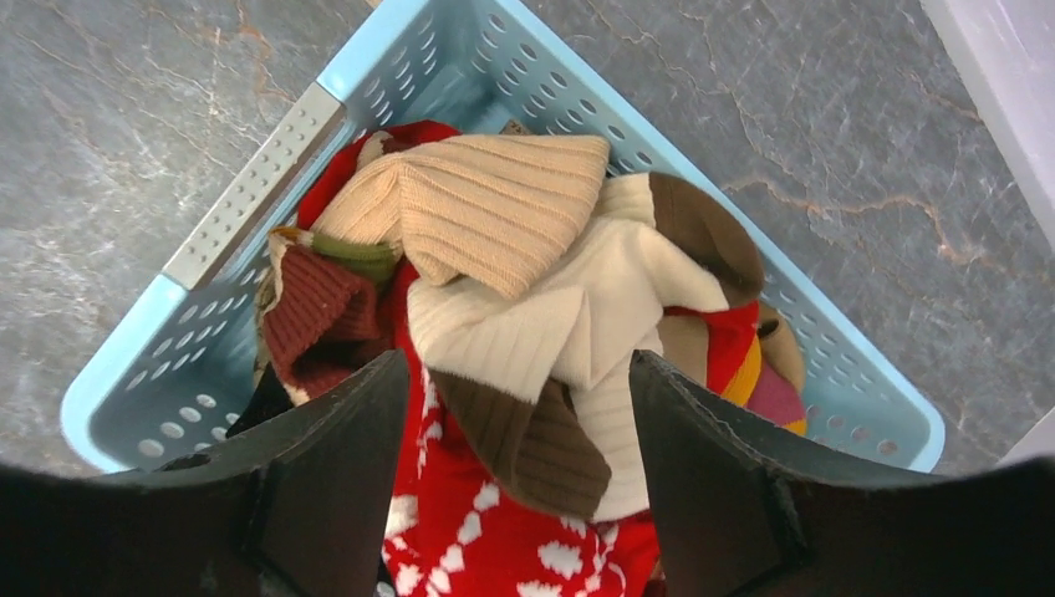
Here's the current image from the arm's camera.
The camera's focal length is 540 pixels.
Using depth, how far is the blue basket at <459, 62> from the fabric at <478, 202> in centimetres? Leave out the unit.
9
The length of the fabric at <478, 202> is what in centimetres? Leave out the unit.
10
